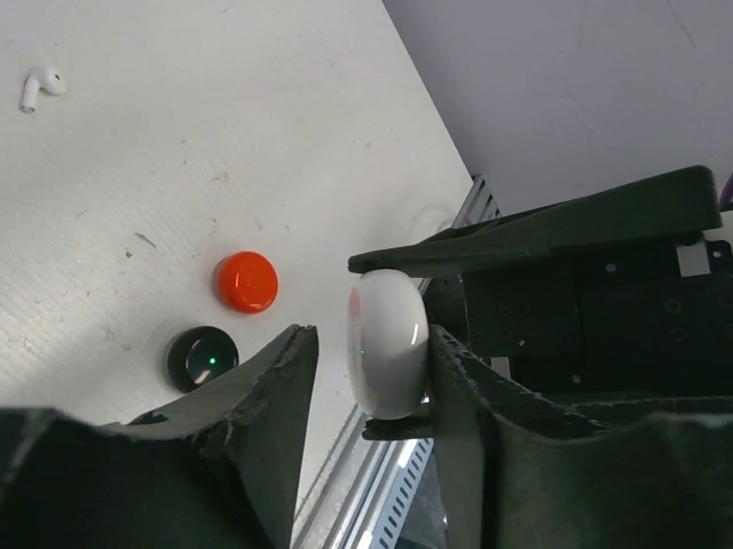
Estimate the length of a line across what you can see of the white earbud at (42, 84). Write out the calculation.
Physical size ~ 2.6 cm
Edge pixels: (22, 97), (59, 74)
Apparent size = sqrt((59 - 22)**2 + (97 - 74)**2) = 44 px
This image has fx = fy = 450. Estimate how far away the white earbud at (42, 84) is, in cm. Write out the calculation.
Distance from the camera = focal length * physical size / apparent size = 450 * 2.6 / 44 = 26.6 cm
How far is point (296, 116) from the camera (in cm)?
43.6
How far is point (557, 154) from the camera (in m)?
0.68
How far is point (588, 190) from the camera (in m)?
0.69
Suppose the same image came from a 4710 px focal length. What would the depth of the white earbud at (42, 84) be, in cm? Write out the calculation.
Distance from the camera = focal length * physical size / apparent size = 4710 * 2.6 / 44 = 278.3 cm
